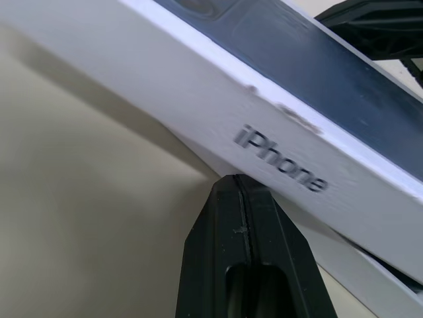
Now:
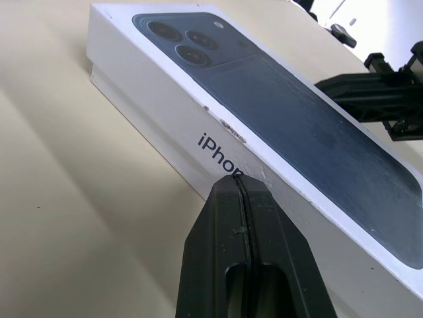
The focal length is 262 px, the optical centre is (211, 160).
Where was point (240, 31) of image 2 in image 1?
out of view
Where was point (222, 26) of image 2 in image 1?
out of view
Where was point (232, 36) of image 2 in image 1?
out of view
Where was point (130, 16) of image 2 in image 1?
out of view
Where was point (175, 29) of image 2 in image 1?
out of view
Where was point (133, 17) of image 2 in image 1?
out of view
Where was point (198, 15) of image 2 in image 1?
out of view
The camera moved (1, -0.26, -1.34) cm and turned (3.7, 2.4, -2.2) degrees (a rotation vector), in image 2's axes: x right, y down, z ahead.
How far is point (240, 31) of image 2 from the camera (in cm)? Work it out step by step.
Same point in image 1: out of view, so can't triangulate
Depth by eye ≈ 17.1 cm
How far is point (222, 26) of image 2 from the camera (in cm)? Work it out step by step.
Same point in image 1: out of view, so can't triangulate
Depth by eye ≈ 16.1 cm
